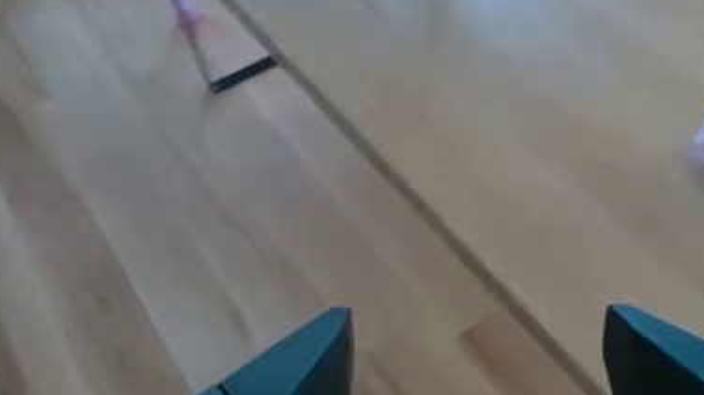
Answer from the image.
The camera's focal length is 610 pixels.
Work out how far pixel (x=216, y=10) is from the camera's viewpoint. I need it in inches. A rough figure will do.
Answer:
21 inches
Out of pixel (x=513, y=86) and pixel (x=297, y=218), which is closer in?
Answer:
pixel (x=513, y=86)
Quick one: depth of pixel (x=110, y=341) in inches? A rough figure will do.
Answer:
14 inches
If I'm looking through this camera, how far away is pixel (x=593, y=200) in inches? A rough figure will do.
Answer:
8 inches
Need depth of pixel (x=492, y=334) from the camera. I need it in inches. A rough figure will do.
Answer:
13 inches
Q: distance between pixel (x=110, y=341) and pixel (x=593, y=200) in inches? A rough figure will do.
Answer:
11 inches
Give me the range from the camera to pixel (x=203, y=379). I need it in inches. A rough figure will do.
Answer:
14 inches
